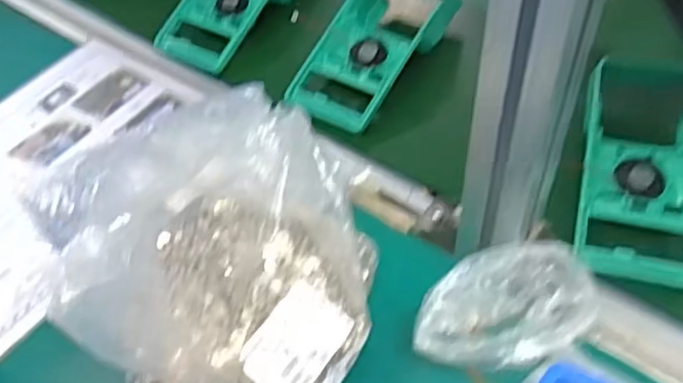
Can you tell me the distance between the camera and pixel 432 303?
416 millimetres

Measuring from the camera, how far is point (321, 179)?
15.12 inches

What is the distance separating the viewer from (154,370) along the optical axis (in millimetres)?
387

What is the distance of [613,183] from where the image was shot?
1.623 feet

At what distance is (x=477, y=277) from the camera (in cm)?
42.8

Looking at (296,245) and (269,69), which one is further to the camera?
(269,69)

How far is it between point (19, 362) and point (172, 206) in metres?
0.15

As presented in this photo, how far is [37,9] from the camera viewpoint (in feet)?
2.27

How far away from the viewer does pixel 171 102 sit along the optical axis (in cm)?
59.7

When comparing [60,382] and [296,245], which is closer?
[296,245]

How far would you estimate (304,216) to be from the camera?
0.41 meters

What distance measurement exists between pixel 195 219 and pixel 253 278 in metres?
0.07

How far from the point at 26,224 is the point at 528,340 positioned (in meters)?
0.37

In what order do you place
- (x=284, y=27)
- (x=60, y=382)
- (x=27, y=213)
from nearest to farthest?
(x=60, y=382)
(x=27, y=213)
(x=284, y=27)

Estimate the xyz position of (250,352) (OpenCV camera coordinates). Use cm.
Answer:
(-4.9, 8.6, 36.7)

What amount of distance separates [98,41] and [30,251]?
0.797ft

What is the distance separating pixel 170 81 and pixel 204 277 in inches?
10.26

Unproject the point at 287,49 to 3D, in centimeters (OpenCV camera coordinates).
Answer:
(-5.0, -13.0, 62.7)

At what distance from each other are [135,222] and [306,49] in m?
0.24

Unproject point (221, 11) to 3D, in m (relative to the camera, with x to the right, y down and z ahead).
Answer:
(-0.116, -0.173, 0.659)

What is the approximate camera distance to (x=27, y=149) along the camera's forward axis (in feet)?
1.88

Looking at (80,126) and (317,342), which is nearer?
(317,342)

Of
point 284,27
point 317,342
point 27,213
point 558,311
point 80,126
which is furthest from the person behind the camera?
point 284,27
